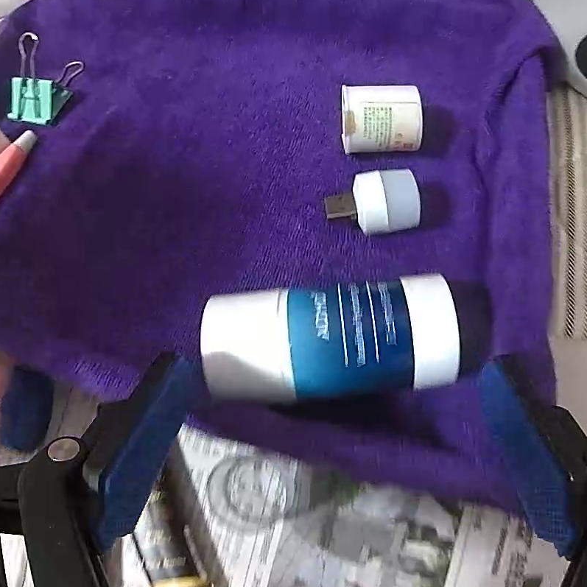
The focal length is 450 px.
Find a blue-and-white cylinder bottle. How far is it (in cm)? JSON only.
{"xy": [333, 336], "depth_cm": 12.5}
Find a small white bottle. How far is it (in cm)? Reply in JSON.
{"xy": [381, 120], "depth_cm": 17.6}
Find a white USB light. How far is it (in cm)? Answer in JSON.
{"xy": [388, 202], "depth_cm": 16.2}
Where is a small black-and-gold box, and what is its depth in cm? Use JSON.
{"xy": [172, 556], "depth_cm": 12.0}
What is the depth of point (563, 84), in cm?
22.4
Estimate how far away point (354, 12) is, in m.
0.21
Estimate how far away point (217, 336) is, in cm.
12.7
